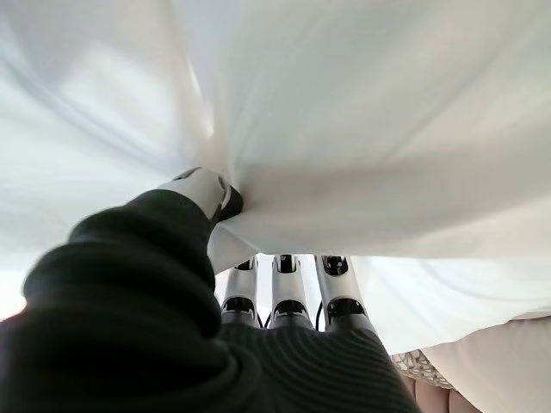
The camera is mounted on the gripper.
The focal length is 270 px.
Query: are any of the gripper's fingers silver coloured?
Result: Yes, they are.
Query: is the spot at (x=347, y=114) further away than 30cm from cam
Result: no
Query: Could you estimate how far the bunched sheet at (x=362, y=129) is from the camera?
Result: 13.7cm
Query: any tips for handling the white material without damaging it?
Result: Pinch it gently and move slowly so it doesn't snag or tear.
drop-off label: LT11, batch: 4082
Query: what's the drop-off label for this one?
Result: LT11
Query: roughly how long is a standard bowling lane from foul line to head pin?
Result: It's about 18.3 metres, or 60 feet.
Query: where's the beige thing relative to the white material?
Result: The beige thing is next to the white material, at its lower right edge.
